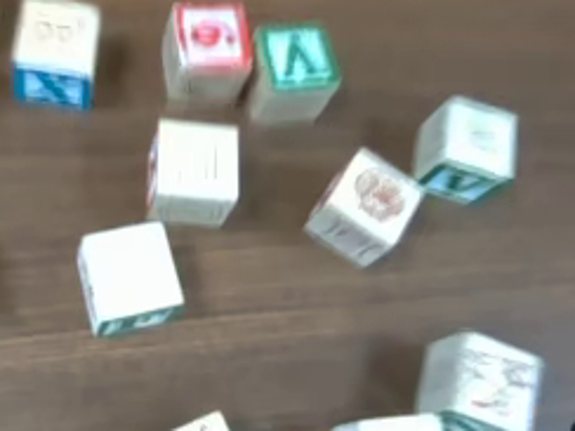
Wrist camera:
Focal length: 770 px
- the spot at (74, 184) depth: 11.6 inches
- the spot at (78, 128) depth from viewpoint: 11.9 inches
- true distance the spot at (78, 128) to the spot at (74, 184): 1.0 inches
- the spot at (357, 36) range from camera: 14.2 inches
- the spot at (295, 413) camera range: 11.4 inches
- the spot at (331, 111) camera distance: 13.4 inches
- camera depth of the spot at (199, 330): 11.4 inches
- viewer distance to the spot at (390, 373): 12.0 inches
